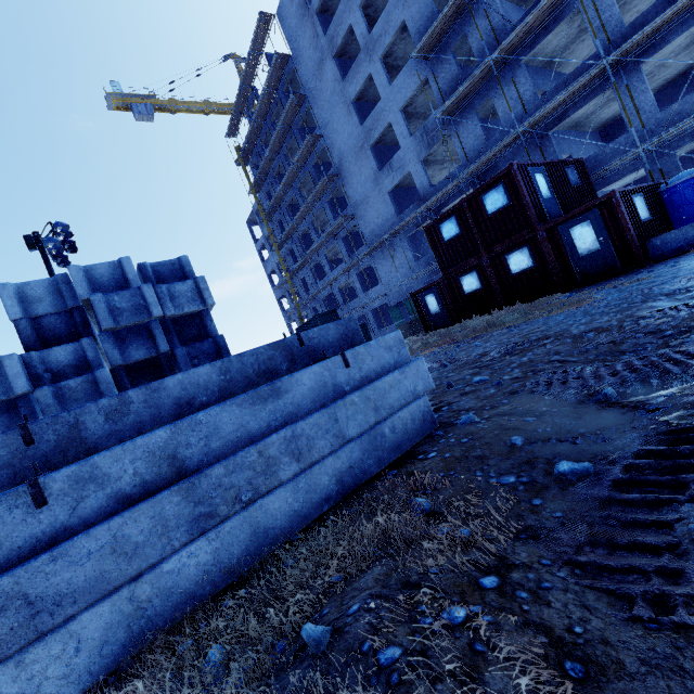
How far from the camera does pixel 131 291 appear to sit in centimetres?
378

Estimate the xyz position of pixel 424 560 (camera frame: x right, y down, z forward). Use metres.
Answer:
(0.38, 1.05, 1.71)

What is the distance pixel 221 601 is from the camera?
7.05 ft

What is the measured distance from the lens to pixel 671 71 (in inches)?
714

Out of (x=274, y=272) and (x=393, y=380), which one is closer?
(x=393, y=380)

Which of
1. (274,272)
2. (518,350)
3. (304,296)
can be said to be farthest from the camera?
(274,272)

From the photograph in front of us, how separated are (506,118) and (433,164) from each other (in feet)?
28.2

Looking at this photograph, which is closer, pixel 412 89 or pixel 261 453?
pixel 261 453

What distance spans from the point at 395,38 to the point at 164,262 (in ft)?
97.6

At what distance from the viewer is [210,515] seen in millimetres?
2354

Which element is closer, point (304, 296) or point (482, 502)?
point (482, 502)

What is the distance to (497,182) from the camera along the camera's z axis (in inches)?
535

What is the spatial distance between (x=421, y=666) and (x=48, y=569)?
6.54 ft

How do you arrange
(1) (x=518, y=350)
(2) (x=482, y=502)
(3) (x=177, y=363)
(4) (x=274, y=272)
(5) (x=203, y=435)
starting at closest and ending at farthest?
1. (2) (x=482, y=502)
2. (5) (x=203, y=435)
3. (3) (x=177, y=363)
4. (1) (x=518, y=350)
5. (4) (x=274, y=272)

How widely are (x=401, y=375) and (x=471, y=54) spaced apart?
2898 centimetres

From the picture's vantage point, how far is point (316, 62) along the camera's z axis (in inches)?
1193

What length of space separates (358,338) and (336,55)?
115 ft

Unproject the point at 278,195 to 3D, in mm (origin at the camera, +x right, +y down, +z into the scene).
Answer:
(-7975, -17519, 40188)

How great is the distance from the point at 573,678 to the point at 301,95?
3983cm

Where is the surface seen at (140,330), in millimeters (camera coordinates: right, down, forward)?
(-2289, -186, 3846)

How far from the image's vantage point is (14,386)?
314cm

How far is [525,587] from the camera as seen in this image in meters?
1.42

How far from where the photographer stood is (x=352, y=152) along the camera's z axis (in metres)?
30.2
